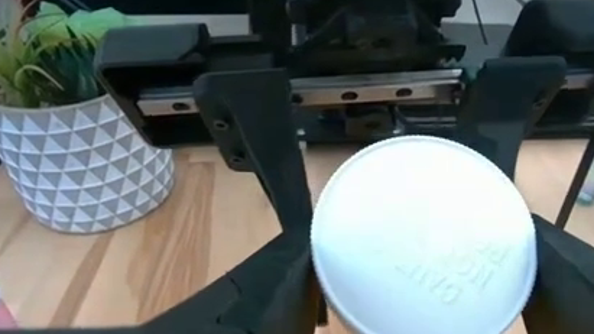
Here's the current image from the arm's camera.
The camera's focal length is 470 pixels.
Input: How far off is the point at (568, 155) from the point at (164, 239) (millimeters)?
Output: 444
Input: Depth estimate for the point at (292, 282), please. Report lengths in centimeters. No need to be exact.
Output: 8
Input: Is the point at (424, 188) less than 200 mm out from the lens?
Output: Yes.
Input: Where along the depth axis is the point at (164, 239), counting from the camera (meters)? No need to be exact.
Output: 0.43
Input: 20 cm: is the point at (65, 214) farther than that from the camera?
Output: Yes.
